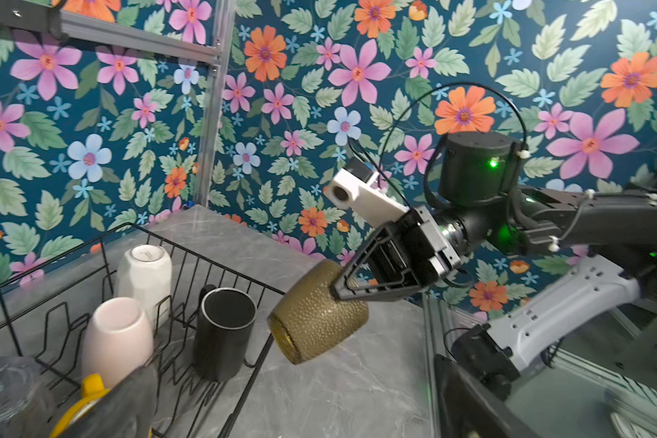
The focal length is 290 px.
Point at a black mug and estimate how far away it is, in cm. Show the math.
Position in the image: (226, 305)
Edge pixels: (196, 330), (249, 338)
Span in pixels = √((249 - 196)² + (338 - 330)²) = 54 px
True span ≈ 7.2 cm
Distance = focal length × true span / span in pixels = 290 × 7.2 / 54 = 38.7 cm
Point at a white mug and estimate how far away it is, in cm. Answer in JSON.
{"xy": [119, 344], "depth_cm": 33.5}
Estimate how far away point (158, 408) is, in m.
0.40
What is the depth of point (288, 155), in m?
0.81
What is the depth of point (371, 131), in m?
0.72
